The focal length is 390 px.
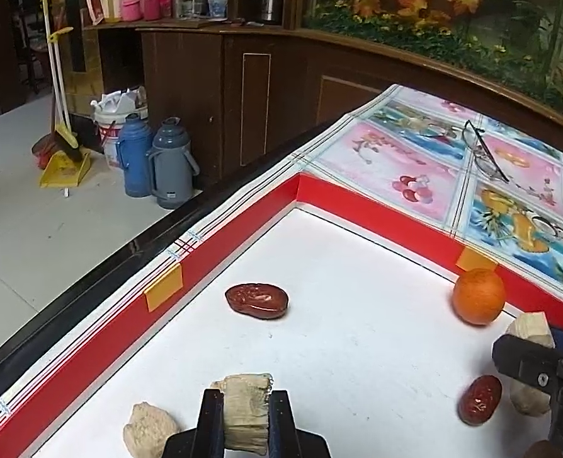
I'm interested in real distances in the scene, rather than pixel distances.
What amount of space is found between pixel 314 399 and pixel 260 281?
72 mm

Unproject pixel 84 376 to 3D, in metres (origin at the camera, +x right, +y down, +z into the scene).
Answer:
(-0.079, 0.057, 0.133)

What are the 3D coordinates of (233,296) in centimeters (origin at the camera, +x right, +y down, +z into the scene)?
(-2.3, 3.2, 18.3)

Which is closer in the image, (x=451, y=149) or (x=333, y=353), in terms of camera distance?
(x=333, y=353)

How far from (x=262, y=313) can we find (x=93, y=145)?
1.860 meters

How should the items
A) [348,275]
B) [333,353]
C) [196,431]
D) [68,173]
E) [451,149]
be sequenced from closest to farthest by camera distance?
[196,431] → [333,353] → [348,275] → [451,149] → [68,173]

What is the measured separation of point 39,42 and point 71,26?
1631 millimetres

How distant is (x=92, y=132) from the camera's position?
1.702 metres

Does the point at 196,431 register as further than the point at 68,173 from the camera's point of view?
No

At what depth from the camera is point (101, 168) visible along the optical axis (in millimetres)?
1754

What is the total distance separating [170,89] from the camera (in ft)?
4.636

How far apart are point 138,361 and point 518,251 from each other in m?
0.289

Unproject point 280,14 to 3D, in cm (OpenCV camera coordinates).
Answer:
(1.4, -79.2, 127.2)

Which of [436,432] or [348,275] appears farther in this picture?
[348,275]

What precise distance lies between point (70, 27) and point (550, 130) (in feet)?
6.156

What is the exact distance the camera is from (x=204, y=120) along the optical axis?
1.416 meters

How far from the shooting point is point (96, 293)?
0.188 meters

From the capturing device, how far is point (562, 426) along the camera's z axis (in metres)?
0.077

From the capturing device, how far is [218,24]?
4.106 feet

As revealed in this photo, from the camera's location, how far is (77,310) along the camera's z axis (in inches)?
7.02

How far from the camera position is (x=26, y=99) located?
2744mm

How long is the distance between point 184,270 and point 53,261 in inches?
51.24

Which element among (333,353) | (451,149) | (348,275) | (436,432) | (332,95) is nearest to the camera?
(436,432)
